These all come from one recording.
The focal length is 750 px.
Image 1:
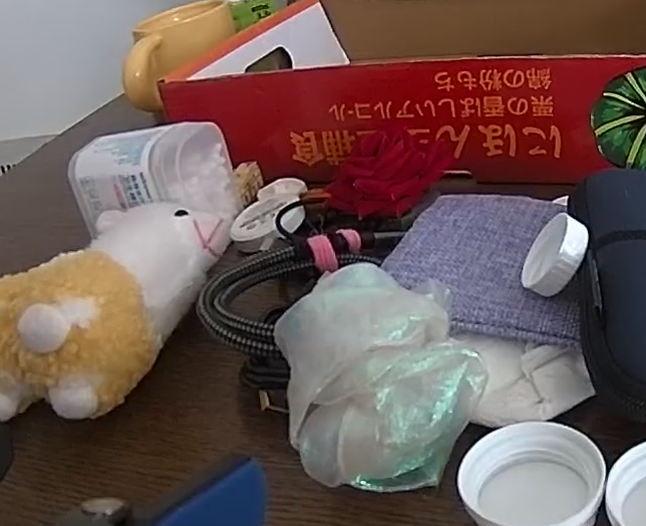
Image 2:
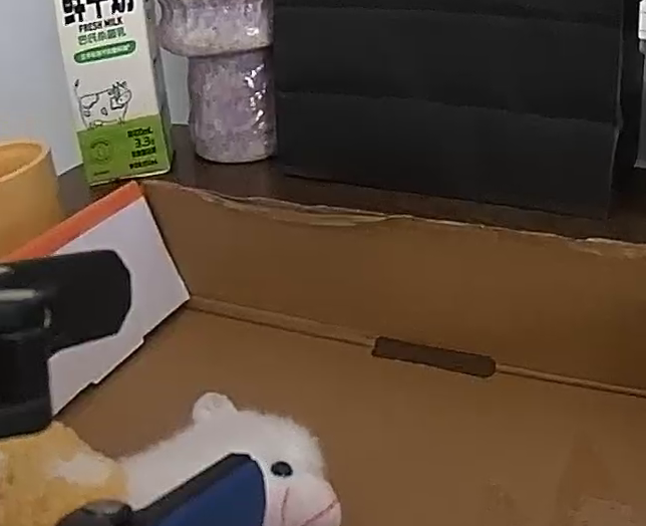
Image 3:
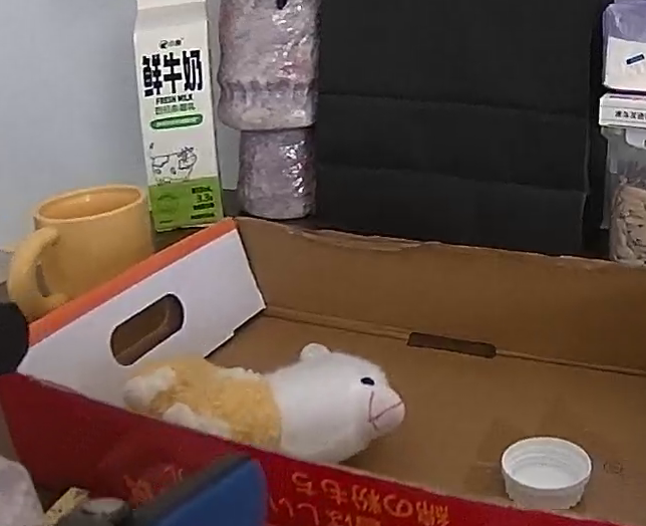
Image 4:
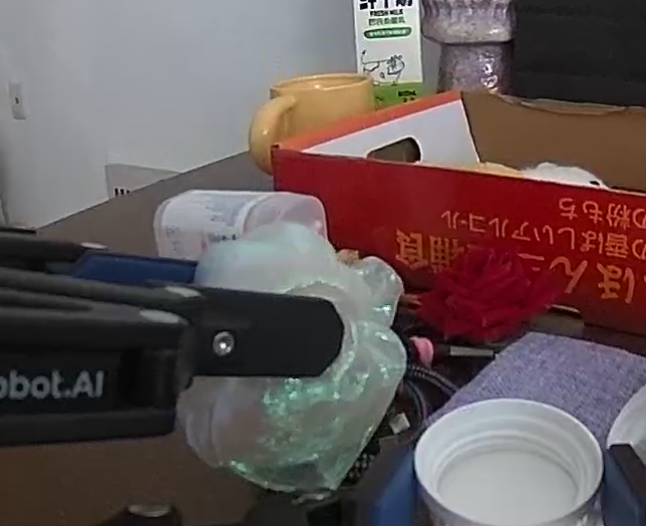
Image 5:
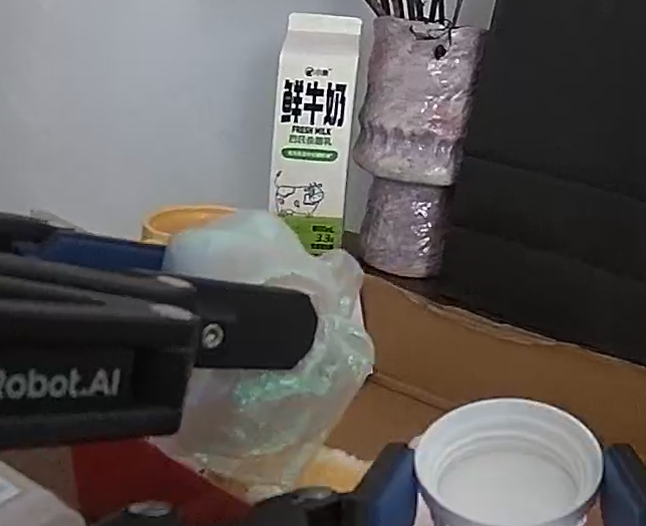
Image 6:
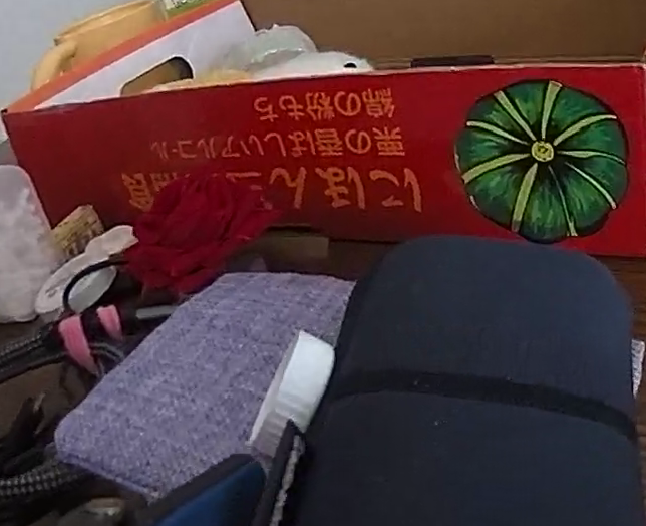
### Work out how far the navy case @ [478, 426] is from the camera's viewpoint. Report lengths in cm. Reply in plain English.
13.9 cm or so.

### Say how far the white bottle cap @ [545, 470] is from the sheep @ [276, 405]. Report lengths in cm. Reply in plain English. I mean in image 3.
Somewhere around 12.4 cm.

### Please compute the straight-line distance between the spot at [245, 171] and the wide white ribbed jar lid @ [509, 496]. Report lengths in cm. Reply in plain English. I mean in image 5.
About 87.6 cm, straight-line.

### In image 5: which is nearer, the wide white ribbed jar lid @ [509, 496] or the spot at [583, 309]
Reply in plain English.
The wide white ribbed jar lid @ [509, 496], by the look of it.

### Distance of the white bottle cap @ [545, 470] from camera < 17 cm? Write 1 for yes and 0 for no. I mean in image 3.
0

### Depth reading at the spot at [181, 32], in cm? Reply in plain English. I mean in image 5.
102.8 cm, roughly.

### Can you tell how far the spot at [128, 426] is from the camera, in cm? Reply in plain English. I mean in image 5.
That's 10.2 cm.

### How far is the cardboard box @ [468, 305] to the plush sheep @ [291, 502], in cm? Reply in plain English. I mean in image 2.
Looks like 13.6 cm.

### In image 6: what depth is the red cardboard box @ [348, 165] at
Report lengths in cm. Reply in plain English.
About 27.5 cm from the camera.

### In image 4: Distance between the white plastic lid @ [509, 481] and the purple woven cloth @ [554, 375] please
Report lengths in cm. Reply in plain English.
I get 13.4 cm.

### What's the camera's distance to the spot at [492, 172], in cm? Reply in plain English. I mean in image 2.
It's roughly 48.5 cm from the lens.

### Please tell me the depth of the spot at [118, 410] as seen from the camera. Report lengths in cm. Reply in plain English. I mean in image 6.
Roughly 19.5 cm from the viewpoint.

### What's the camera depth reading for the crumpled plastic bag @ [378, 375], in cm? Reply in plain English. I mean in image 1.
Looks like 20.4 cm.

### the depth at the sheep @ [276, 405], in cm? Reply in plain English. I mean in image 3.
32.6 cm.

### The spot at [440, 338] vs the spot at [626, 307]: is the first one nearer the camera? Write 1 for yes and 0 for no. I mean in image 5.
1

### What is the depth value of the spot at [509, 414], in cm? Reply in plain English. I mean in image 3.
Estimated at 39.5 cm.

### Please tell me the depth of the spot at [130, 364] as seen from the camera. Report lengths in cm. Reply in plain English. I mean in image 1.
That's 28.3 cm.

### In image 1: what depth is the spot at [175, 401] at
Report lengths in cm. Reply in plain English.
Around 29.3 cm.

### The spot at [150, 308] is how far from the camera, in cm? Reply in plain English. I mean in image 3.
Roughly 44.6 cm from the viewpoint.

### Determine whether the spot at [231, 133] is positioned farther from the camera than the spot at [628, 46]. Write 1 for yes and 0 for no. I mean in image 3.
1

